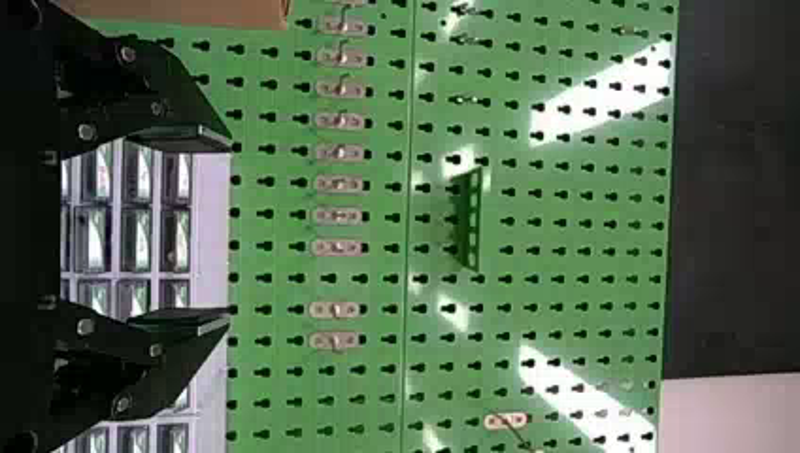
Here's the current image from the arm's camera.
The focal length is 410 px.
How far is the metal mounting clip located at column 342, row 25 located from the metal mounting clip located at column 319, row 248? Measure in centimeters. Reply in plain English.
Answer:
Roughly 39.4 centimetres in a straight line.
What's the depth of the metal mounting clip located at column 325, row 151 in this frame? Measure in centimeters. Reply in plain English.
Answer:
Approximately 71.3 centimetres.
